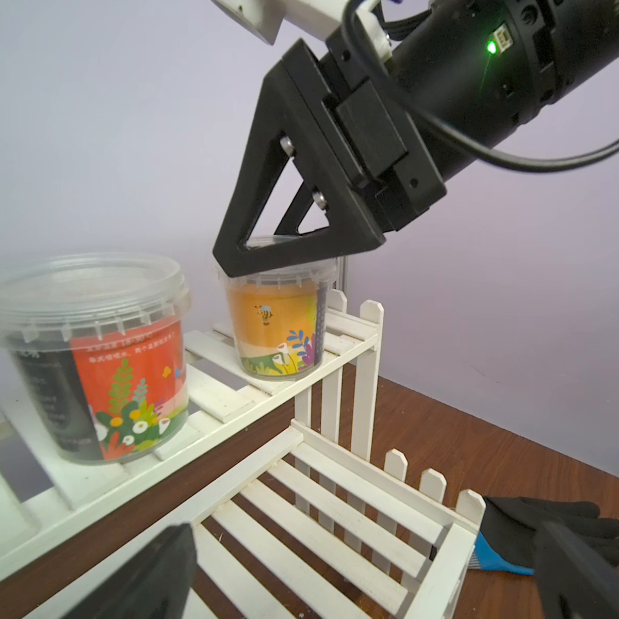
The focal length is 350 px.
- Looking at the image, how far left or right of the fingertips is the orange seed container at pixel 276,326?
- 4.1 cm left
- Compute the up-down displacement of the orange seed container at pixel 276,326 from the gripper's pointing axis in the gripper's frame.
- 0.9 cm up
- what depth is the orange seed container at pixel 276,326 at
- 18.5 cm
